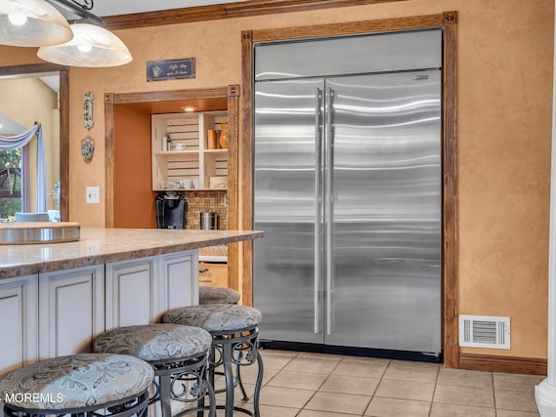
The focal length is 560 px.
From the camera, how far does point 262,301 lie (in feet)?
13.7

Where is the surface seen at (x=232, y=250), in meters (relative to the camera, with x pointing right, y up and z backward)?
(-0.35, -0.32, -4.26)

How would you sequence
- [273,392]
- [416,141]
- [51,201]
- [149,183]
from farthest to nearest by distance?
1. [51,201]
2. [149,183]
3. [416,141]
4. [273,392]

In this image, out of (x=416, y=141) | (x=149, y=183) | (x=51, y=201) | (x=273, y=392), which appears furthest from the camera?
(x=51, y=201)

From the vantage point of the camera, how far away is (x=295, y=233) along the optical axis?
4.08 meters

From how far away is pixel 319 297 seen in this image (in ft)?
13.2

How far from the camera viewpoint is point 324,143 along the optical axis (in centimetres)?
401

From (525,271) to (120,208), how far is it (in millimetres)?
3155

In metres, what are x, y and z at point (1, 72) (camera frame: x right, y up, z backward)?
(-2.41, 1.19, -4.86)

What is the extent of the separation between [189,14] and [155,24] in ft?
1.05

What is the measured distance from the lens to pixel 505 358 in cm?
366

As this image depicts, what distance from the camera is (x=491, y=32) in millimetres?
3712

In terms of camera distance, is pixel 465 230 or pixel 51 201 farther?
pixel 51 201

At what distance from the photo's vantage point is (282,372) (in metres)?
3.61

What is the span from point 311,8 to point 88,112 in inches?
79.5

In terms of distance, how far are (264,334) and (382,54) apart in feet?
7.26

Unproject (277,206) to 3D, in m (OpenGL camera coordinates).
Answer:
(-0.01, 0.01, -4.14)

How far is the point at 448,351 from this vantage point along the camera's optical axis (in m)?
3.74

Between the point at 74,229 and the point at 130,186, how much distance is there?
8.81ft

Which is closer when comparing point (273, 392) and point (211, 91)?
point (273, 392)

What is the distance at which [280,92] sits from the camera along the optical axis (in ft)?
13.6

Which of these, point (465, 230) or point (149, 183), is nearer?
point (465, 230)

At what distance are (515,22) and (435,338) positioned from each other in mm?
2165
